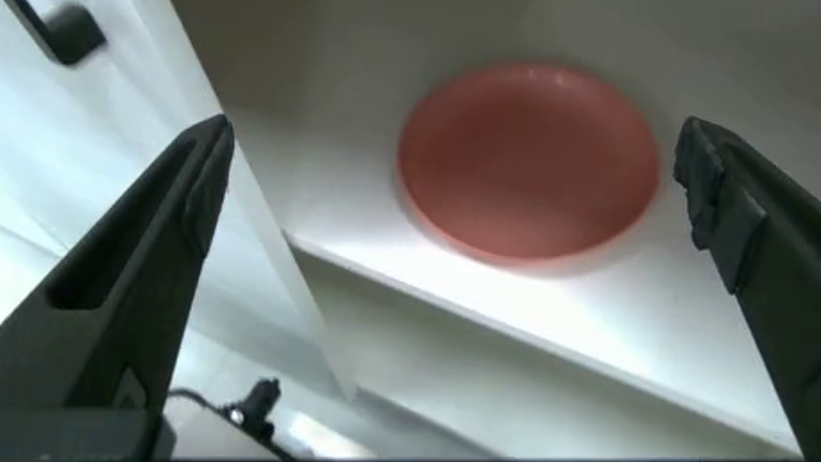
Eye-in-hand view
| the red plate seen at (524, 154) est. width | 156 mm |
| estimated depth of the red plate seen at (524, 154) | 366 mm |
